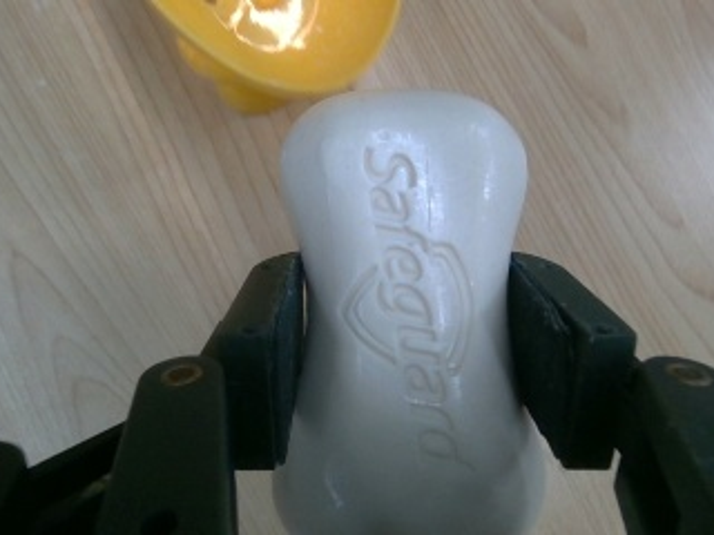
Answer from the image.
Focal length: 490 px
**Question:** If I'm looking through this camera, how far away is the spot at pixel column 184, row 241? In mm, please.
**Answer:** approximately 167 mm

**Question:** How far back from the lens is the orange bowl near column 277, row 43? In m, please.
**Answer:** approximately 0.122 m

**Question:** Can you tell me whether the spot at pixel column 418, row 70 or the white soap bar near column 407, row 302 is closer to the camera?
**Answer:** the white soap bar near column 407, row 302

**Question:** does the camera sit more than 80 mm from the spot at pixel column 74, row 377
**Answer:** yes

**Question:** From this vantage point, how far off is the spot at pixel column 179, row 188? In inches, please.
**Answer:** approximately 6.6 in

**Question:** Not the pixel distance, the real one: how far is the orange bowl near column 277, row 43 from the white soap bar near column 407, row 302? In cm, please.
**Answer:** approximately 8.2 cm

